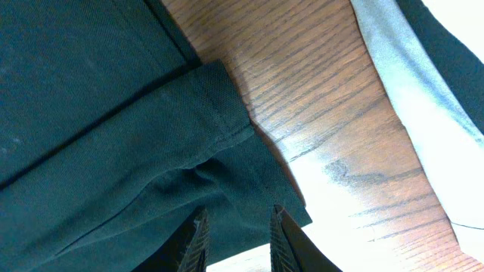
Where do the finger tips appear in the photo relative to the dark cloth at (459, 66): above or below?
Below.
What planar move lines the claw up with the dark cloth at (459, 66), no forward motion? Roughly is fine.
Right by 107 millimetres; up by 52 millimetres.
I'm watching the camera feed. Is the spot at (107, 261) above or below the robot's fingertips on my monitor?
Below.
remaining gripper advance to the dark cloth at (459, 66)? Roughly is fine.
~50 millimetres.
